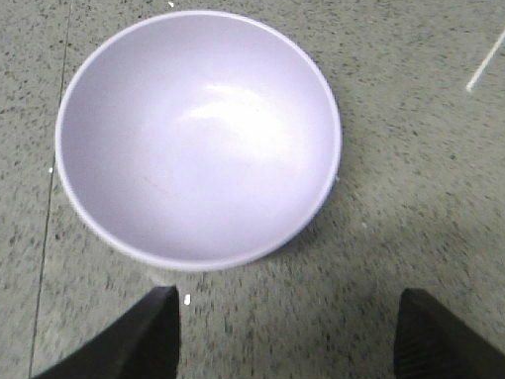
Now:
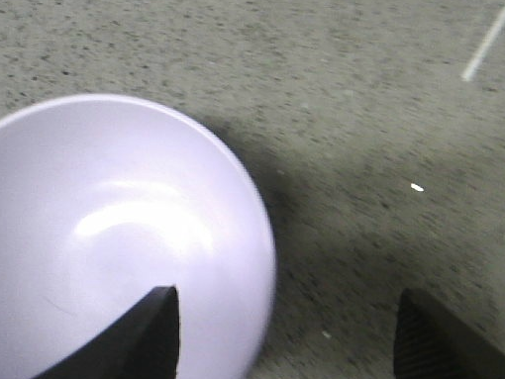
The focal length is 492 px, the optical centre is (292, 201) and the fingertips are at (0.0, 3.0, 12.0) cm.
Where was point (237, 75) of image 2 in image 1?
[300, 27]
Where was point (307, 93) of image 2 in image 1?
[356, 46]
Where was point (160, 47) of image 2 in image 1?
[240, 1]
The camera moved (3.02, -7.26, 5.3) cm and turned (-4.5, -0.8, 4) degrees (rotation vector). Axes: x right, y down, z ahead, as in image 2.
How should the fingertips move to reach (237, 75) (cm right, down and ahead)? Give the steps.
Same point in image 1: (300, 27)
Lens distortion: small
With the camera's turn undone = (300, 27) rotated by (4.5, 0.8, -4) degrees = (293, -18)
Disparity in y = -18 - 75 = -93 px
Pixels from centre = -18 - 201 = -219 px
Depth = (focal length * move down - pixels from centre * move ahead) / disparity = (492 * (-7.26) - (-219) * 5.3) / (-93) = (-3571.92 - (-1160.7)) / (-93) = -2411.22 / (-93) = 25.9 cm
Right of the camera = (x - centre x) * depth / focal length = (237 - 292) * 25.9 / 492 = -2.9 cm
Down from the camera = (y - centre y) * depth / focal length = (75 - 201) * 25.9 / 492 = -6.6 cm
From the fingertips = (right, down, depth) - fingertips = (-2.9, -6.6, 25.9) - (0.0, 3.0, 12.0) = (-2.9, -9.6, 13.9) cm
Between the fingers? no
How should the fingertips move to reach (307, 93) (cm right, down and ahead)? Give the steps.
Same point in image 1: (356, 46)
Lens distortion: small
With the camera's turn undone = (356, 46) rotated by (4.5, 0.8, -4) degrees = (352, -2)
Disparity in y = -2 - 93 = -95 px
Pixels from centre = -2 - 201 = -203 px
Depth = (focal length * move down - pixels from centre * move ahead) / disparity = (492 * (-7.26) - (-203) * 5.3) / (-95) = (-3571.92 - (-1075.9)) / (-95) = -2496.02 / (-95) = 26.3 cm
Right of the camera = (x - centre x) * depth / focal length = (307 - 292) * 26.3 / 492 = 0.8 cm
Down from the camera = (y - centre y) * depth / focal length = (93 - 201) * 26.3 / 492 = -5.8 cm
From the fingertips = (right, down, depth) - fingertips = (0.8, -5.8, 26.3) - (0.0, 3.0, 12.0) = (0.8, -8.8, 14.3) cm
Between the fingers? no
